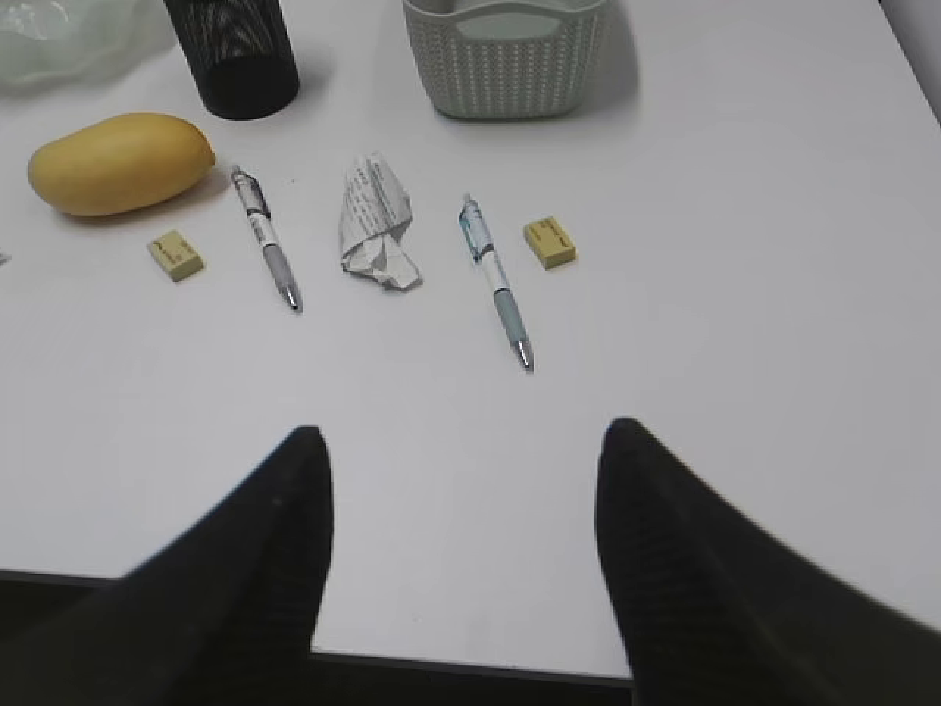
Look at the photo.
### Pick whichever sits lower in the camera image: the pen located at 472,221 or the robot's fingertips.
The robot's fingertips

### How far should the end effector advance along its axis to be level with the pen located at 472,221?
Approximately 35.3 centimeters

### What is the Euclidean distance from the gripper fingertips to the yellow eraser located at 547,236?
Approximately 34.3 centimeters

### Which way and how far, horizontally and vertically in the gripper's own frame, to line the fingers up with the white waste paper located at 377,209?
4.9 centimeters left / 4.6 centimeters down

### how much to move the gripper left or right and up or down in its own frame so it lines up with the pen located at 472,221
1.1 centimeters right / 5.8 centimeters down

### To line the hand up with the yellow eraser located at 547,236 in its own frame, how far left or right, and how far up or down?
5.7 centimeters right / 6.2 centimeters down

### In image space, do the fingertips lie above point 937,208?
No

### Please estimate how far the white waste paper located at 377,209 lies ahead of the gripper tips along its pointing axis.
Approximately 33.9 centimeters

